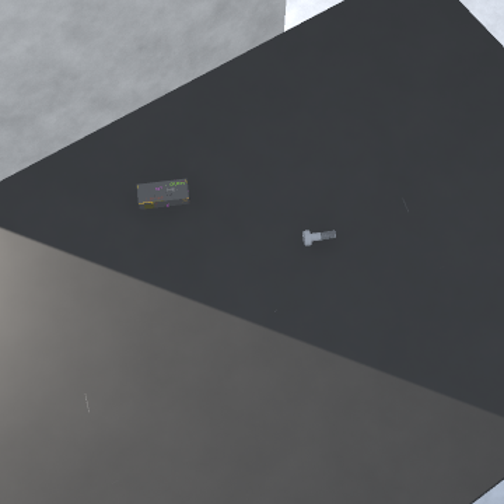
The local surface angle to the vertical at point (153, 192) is 90°.
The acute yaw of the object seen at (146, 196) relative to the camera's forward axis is 81°.
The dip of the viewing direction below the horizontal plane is 69°.
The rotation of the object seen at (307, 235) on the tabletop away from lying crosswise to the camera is 9°.
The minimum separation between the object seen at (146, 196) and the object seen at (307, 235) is 11.9cm.
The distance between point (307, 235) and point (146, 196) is 16.6cm.
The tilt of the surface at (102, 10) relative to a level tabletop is 90°.
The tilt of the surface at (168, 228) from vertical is 90°.
